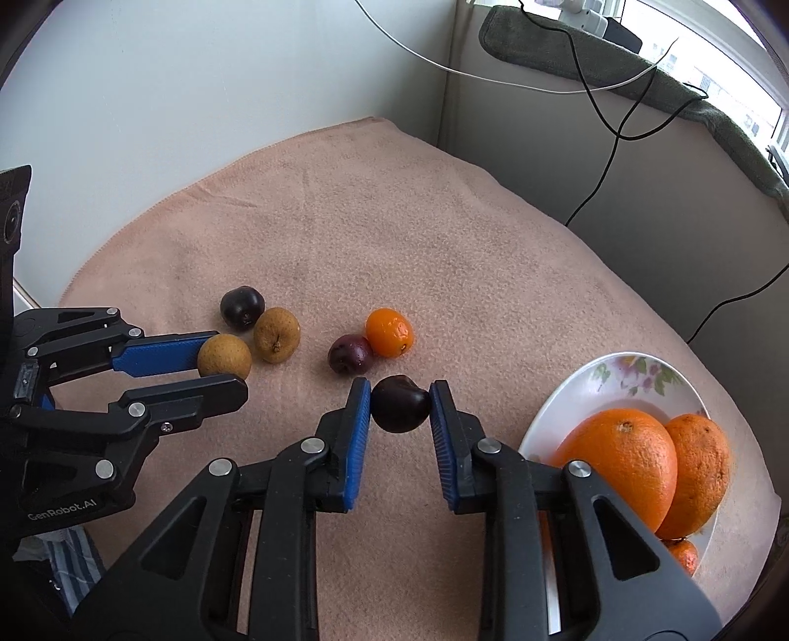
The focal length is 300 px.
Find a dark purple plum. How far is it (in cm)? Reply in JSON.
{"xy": [399, 410], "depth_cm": 11.3}
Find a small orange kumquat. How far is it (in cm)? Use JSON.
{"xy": [389, 332], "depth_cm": 15.7}
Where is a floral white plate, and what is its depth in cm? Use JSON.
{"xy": [635, 370], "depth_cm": 13.7}
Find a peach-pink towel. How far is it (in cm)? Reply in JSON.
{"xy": [394, 237], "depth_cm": 22.0}
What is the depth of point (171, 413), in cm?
8.4
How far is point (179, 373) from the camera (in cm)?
14.0
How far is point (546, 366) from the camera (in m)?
0.167
